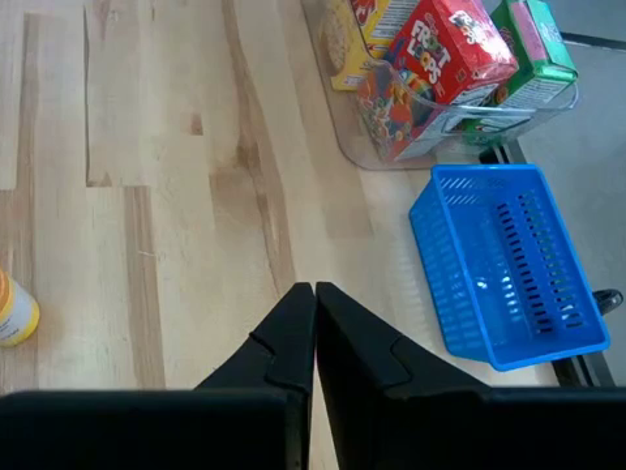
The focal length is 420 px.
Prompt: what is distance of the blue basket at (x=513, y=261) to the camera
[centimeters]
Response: Looks like 39.0 centimeters.

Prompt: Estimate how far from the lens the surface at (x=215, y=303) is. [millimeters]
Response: I'd estimate 293 millimeters.

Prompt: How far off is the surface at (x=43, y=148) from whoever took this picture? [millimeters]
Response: About 288 millimeters.

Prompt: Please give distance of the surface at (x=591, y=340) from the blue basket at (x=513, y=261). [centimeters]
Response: 8.6 centimeters or so.

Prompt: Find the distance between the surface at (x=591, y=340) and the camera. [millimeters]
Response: The surface at (x=591, y=340) sits about 331 millimeters away.

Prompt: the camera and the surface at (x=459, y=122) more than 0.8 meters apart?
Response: no

